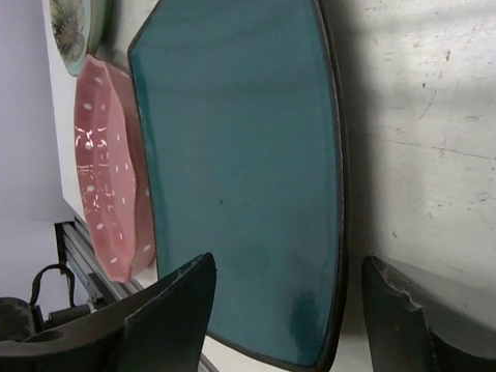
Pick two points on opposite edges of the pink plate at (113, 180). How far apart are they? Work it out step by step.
Real size ≈ 18.2 cm
Edge pixels: (94, 57), (129, 279)
Size in the image = √((129 - 94)² + (279 - 57)²) = 225 px
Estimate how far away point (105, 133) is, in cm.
38.0
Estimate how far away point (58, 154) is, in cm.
69.0
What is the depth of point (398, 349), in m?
0.09
